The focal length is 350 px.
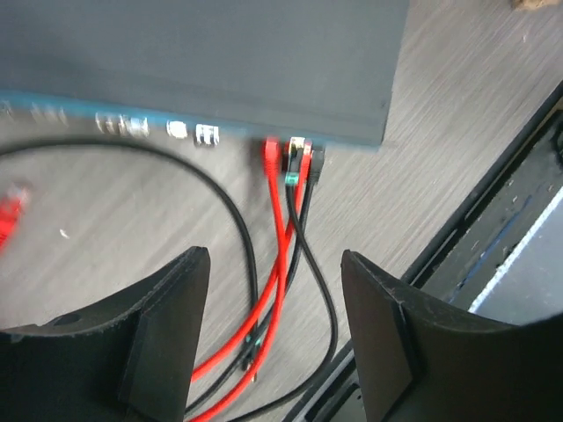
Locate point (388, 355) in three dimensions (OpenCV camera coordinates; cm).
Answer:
(2.7, 3.7, 8.9)

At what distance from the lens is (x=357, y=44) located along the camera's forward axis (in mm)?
238

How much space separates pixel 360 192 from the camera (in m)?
0.334

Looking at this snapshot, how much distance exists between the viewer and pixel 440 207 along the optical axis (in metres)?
0.396

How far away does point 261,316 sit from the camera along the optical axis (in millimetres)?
317

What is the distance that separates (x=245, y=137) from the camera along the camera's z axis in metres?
0.265

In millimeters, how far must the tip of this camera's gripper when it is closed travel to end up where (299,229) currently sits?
128

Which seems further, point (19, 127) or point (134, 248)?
point (134, 248)

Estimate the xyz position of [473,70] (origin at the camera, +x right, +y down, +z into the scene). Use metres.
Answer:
(0.202, -0.151, 0.362)

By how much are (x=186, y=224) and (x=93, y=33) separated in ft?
0.447

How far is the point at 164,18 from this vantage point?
18.1cm

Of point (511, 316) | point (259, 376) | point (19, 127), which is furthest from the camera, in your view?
point (511, 316)

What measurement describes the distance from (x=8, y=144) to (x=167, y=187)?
3.69 inches

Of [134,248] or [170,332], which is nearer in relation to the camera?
[170,332]

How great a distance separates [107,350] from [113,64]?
6.39 inches

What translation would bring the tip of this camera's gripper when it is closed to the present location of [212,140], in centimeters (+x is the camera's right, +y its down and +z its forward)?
(-4.1, -6.5, 7.1)

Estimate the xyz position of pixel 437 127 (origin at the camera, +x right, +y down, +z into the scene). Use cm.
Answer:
(16.3, -9.0, 36.0)

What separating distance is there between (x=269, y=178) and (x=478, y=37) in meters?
0.280

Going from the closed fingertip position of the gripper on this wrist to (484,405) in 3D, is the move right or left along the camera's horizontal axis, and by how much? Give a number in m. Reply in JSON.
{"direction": "right", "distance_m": 0.035}

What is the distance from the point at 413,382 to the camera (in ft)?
0.236

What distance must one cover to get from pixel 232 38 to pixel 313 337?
11.23 inches

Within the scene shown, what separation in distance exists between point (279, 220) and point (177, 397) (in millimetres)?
169

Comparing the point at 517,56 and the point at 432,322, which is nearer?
the point at 432,322

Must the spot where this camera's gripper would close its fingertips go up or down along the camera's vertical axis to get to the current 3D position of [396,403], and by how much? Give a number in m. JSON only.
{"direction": "down", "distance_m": 0.028}

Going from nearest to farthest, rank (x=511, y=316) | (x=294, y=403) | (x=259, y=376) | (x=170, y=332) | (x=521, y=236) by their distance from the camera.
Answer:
(x=170, y=332) → (x=259, y=376) → (x=294, y=403) → (x=521, y=236) → (x=511, y=316)

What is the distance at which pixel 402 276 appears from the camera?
0.411 m

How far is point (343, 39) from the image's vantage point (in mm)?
232
